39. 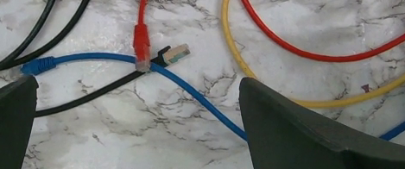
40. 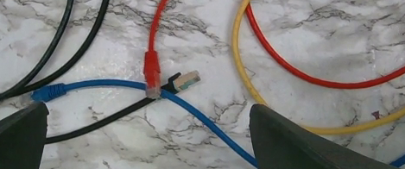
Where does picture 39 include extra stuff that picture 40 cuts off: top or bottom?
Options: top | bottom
bottom
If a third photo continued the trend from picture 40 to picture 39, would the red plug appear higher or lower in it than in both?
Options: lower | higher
higher
